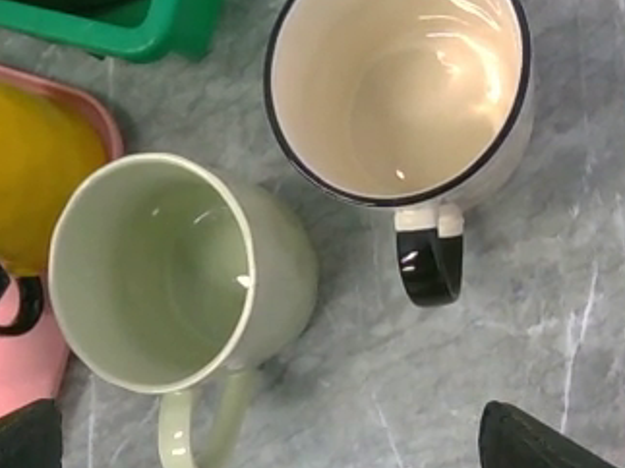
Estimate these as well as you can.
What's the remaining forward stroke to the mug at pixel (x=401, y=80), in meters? Approximately 0.208 m.
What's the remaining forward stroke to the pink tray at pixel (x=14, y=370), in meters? Approximately 0.159 m.
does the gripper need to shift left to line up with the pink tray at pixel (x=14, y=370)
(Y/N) Y
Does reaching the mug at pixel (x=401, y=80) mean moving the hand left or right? The mug at pixel (x=401, y=80)? right.
